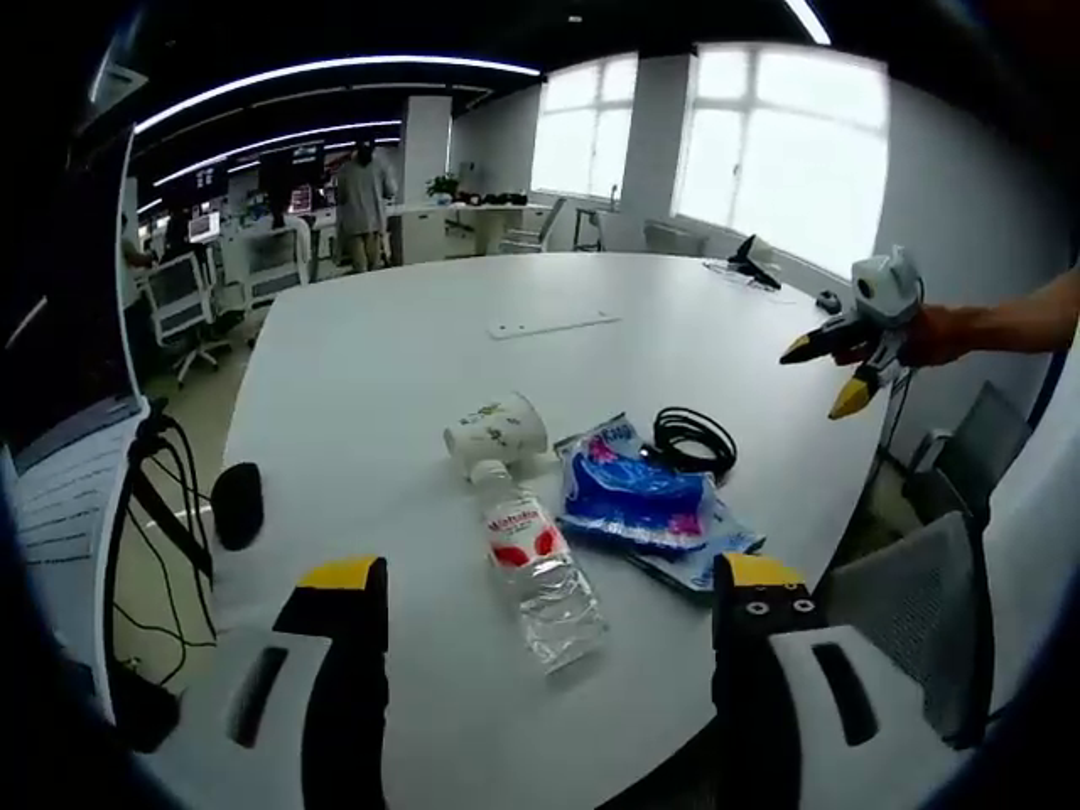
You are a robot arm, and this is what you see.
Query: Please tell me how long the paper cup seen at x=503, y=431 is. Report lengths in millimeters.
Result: About 87 mm, I think.
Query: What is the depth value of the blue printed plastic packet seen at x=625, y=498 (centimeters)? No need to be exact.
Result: The blue printed plastic packet seen at x=625, y=498 sits about 30 cm away.
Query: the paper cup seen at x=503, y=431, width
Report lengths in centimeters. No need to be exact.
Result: That'd be about 6 cm.
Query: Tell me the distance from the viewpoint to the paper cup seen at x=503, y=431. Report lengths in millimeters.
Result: About 320 mm from the camera.
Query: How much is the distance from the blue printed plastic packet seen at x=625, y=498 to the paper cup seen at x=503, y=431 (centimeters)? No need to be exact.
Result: Around 12 cm, point to point.
